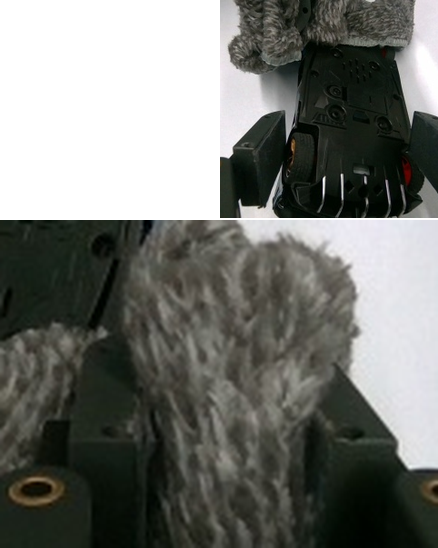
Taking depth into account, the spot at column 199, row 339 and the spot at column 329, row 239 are 4in apart.
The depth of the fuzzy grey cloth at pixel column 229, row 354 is 3in.
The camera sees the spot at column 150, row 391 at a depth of 3in.
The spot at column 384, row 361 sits 7in from the camera.
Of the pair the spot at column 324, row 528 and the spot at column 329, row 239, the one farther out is the spot at column 329, row 239.
